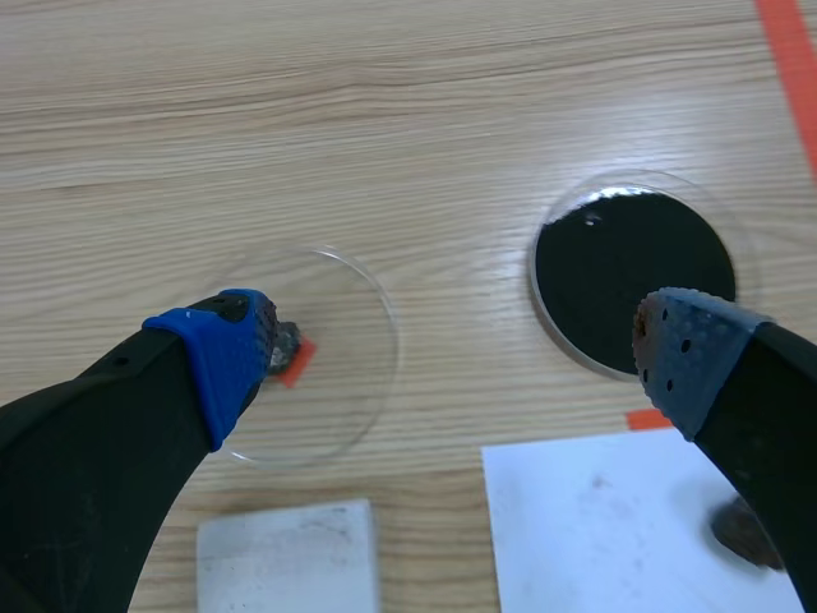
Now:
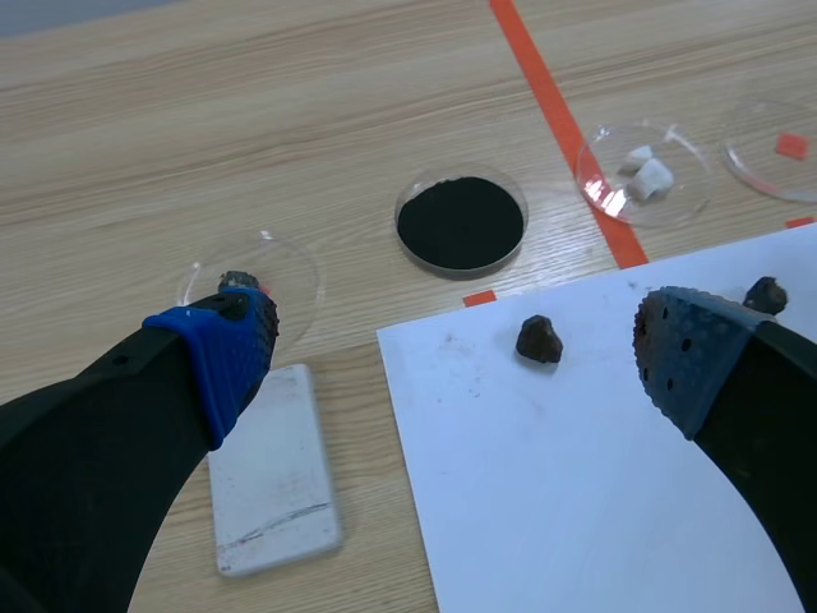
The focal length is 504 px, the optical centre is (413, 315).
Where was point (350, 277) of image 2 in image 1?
[446, 344]
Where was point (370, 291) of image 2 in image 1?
[477, 376]
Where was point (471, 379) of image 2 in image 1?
[628, 563]
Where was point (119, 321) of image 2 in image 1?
[81, 358]
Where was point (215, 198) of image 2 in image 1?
[242, 166]
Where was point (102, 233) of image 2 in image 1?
[66, 199]
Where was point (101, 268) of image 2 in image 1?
[60, 262]
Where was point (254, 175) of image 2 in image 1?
[307, 134]
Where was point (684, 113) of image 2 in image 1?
out of view
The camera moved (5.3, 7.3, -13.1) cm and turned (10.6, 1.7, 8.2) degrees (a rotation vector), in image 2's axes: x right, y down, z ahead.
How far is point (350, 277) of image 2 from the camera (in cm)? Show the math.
In image 1: (446, 344)
Lens distortion: small
With the camera's turn undone = (446, 344) rotated by (-10.6, -1.7, -8.2) degrees = (442, 435)
Parallax in y = 435 - 277 = 158 px
Pixels from centre = 435 - 315 = 120 px
Depth = (focal length * move down - pixels from centre * move ahead) / parallax = (504 * 7.3 - 120 * (-13.1)) / 158 = (3679.2 - (-1572)) / 158 = 5251.2 / 158 = 33.2 cm
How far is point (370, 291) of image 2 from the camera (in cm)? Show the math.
In image 1: (477, 376)
Lens distortion: small
With the camera's turn undone = (477, 376) rotated by (-10.6, -1.7, -8.2) degrees = (479, 464)
Parallax in y = 464 - 291 = 173 px
Pixels from centre = 464 - 315 = 149 px
Depth = (focal length * move down - pixels from centre * move ahead) / parallax = (504 * 7.3 - 149 * (-13.1)) / 173 = (3679.2 - (-1951.9)) / 173 = 5631.1 / 173 = 32.5 cm
